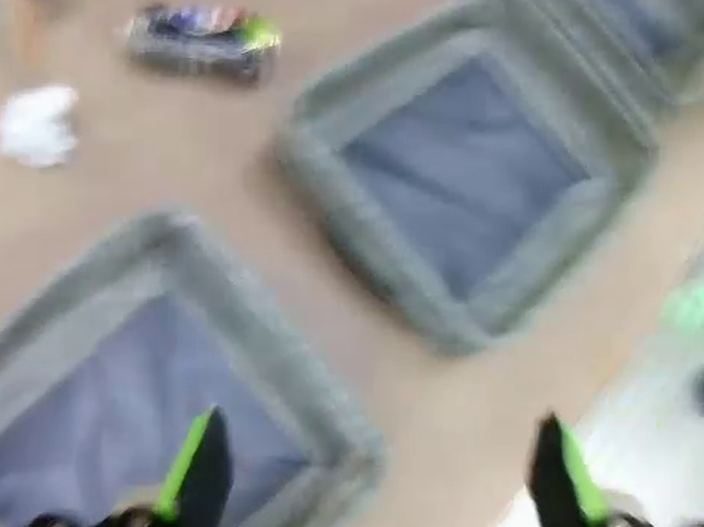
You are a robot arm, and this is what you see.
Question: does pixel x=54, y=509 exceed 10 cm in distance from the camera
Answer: yep

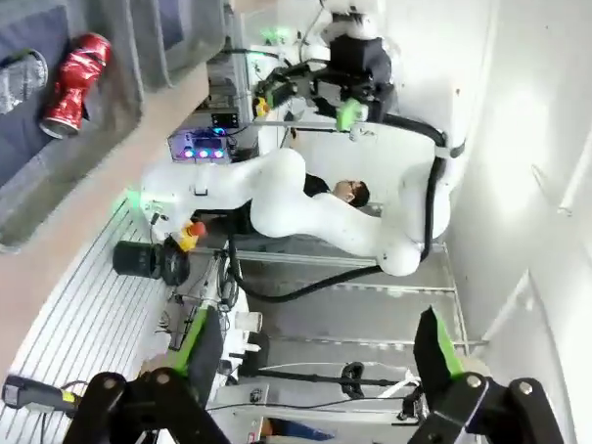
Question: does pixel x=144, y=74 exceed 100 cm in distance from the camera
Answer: nope

